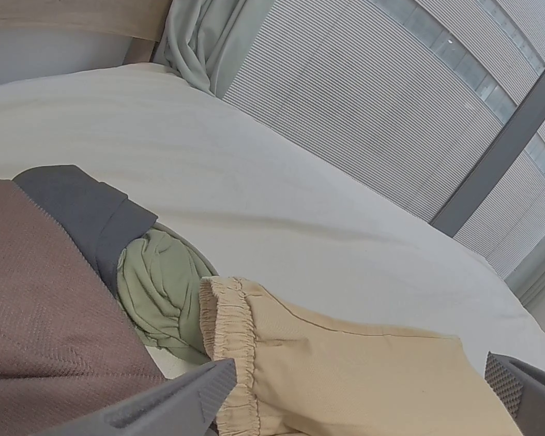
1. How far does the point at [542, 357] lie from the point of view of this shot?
503 millimeters.
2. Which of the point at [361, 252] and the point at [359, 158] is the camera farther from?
The point at [359, 158].
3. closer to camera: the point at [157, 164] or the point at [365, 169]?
The point at [157, 164].
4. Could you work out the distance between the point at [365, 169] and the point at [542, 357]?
1099 millimeters.
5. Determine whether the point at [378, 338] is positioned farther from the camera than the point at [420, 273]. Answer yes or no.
No.
